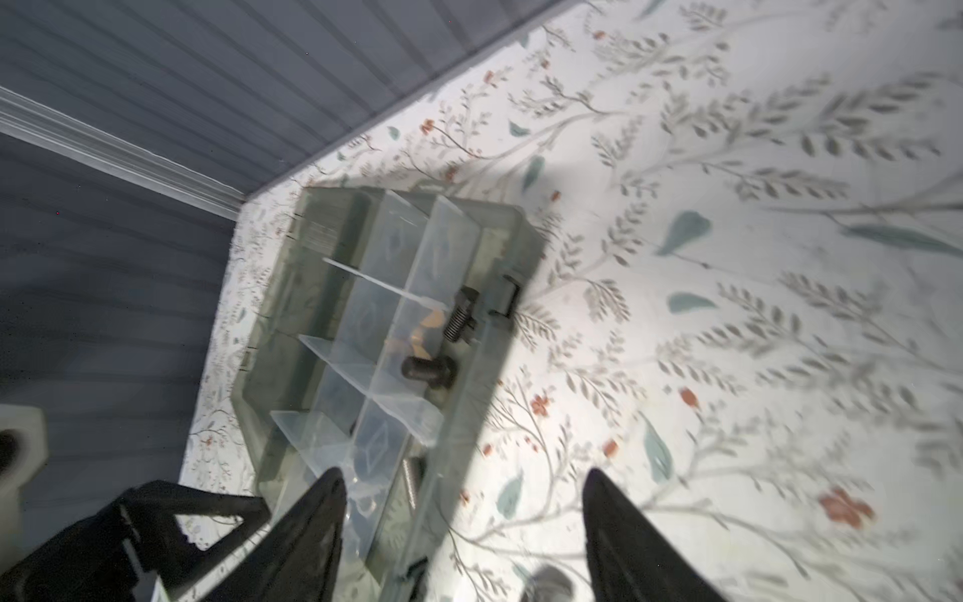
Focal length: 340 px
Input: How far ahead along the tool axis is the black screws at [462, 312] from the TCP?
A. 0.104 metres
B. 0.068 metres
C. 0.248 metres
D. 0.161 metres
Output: D
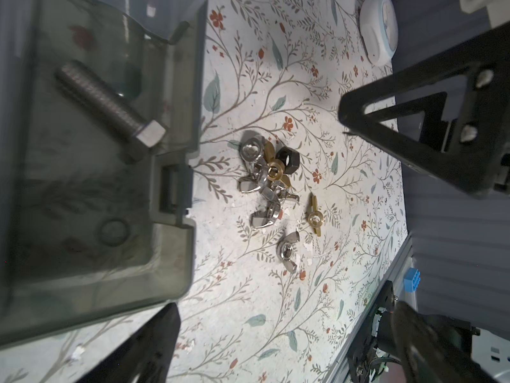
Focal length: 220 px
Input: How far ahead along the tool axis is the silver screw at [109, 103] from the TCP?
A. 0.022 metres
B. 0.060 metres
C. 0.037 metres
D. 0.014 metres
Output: B
